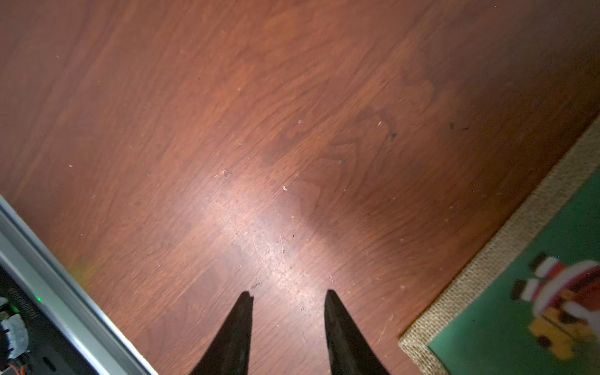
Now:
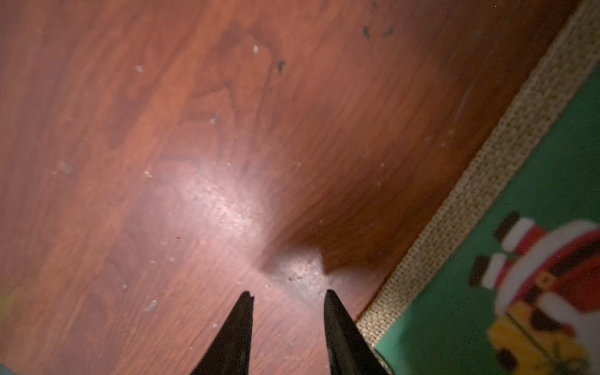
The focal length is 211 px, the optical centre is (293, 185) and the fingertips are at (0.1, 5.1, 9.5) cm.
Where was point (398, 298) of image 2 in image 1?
[452, 305]
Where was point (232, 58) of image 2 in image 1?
[363, 126]
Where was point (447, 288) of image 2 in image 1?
[492, 300]
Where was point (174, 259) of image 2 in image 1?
[285, 251]
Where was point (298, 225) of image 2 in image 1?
[385, 240]
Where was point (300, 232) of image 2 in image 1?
[385, 245]
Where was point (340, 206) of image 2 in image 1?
[417, 231]
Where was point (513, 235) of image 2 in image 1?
[543, 267]
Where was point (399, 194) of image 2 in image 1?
[460, 229]
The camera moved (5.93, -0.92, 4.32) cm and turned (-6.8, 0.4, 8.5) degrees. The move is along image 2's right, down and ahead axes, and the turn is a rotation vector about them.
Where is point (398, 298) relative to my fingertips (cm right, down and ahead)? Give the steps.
In image 1: (452, 305)
Lens distortion: small
Without the rotation = (452, 305) rotated by (6.8, -0.4, -8.5) degrees = (455, 251)
Parallax in x = 455 - 398 = 57 px
Pixels from centre = 455 - 293 = 162 px
Depth = (focal length · move right - pixels from centre · move ahead) / parallax = (211 · 5.93 - 162 · 4.32) / 57 = (1251.23 - 699.84) / 57 = 551.39 / 57 = 9.7 cm
Right of the camera ≈ 4.8 cm
Down from the camera ≈ 4.8 cm
From the fingertips = (right, down, depth) - fingertips = (4.8, 4.8, 9.7) - (0.1, 5.1, 9.5) = (4.7, -0.3, 0.2) cm
If I closed now, would that point be between the fingertips? maybe
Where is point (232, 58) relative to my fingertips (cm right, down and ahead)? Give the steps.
In image 1: (363, 126)
Lens distortion: small
Without the rotation = (363, 126) rotated by (6.8, -0.4, -8.5) degrees = (353, 88)
Parallax in x = 353 - 232 = 121 px
Pixels from centre = 353 - 293 = 60 px
Depth = (focal length · move right - pixels from centre · move ahead) / parallax = (211 · 5.93 - 60 · 4.32) / 121 = (1251.23 - 259.2) / 121 = 992.03 / 121 = 8.2 cm
Right of the camera ≈ -2.3 cm
Down from the camera ≈ -4.6 cm
From the fingertips = (right, down, depth) - fingertips = (-2.3, -4.6, 8.2) - (0.1, 5.1, 9.5) = (-2.4, -9.7, -1.3) cm
If I closed now, would that point be between the fingertips? no
